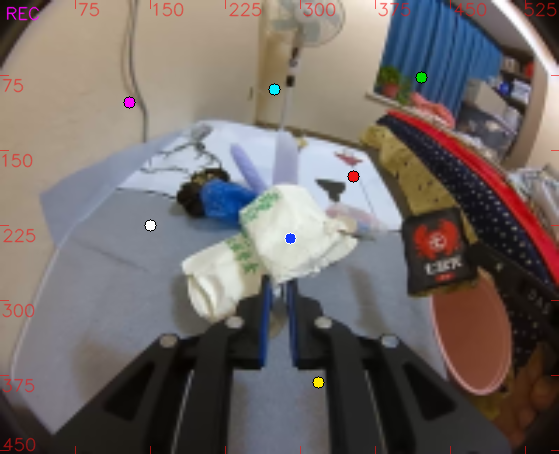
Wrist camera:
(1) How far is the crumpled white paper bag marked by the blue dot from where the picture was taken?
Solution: 131 mm
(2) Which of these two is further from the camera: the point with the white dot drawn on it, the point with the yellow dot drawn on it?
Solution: The point with the white dot drawn on it
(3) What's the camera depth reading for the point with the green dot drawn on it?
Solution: 1454 mm
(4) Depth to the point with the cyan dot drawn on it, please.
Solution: 1268 mm
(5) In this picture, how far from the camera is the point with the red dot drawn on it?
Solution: 420 mm
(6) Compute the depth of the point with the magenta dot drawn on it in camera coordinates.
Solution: 240 mm
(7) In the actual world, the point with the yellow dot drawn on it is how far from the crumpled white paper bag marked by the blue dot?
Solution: 126 mm
